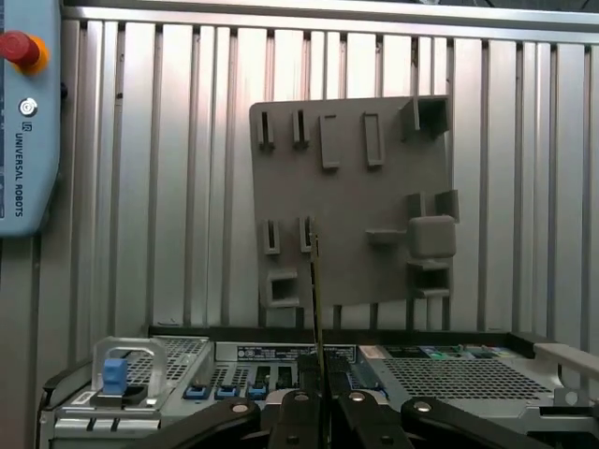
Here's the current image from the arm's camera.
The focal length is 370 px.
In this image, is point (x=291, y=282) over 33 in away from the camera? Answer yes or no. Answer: No.
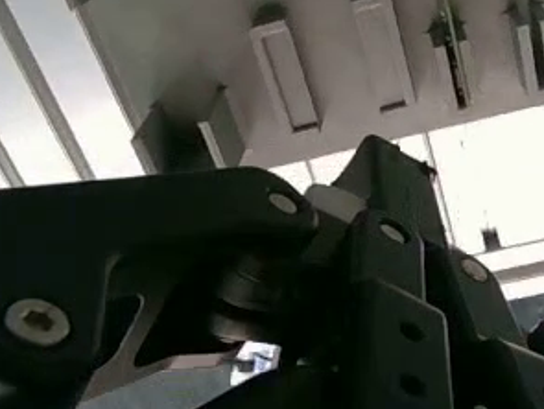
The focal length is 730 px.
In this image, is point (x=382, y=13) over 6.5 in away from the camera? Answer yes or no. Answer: Yes.
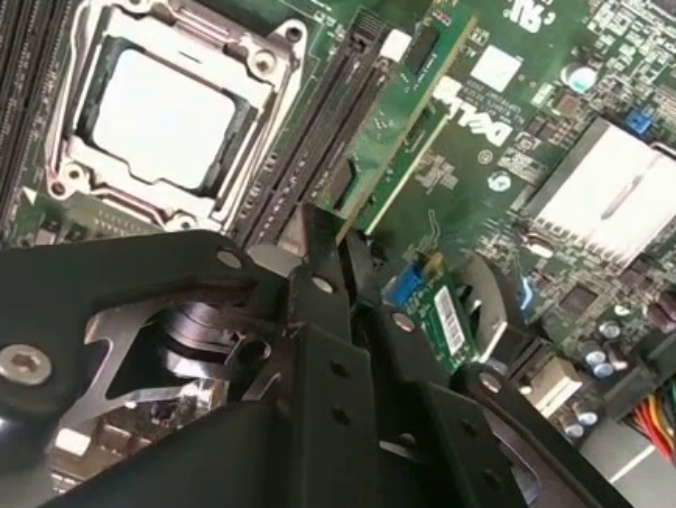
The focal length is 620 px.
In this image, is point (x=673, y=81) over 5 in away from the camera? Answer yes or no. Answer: Yes.
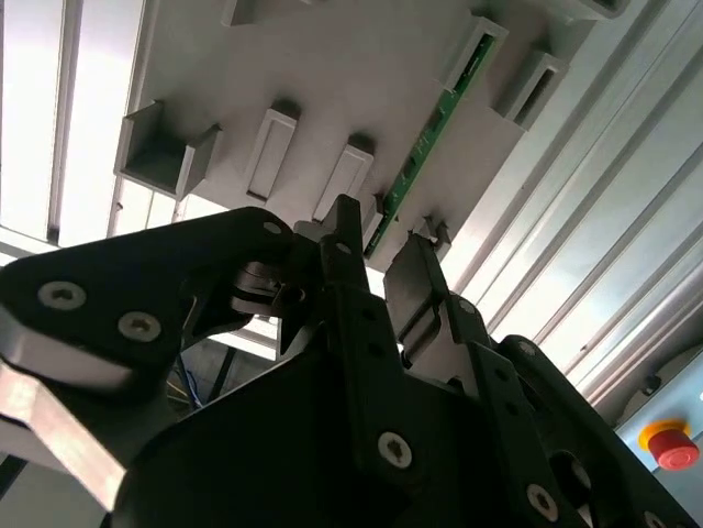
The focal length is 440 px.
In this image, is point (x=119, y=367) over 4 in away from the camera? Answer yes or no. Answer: No.
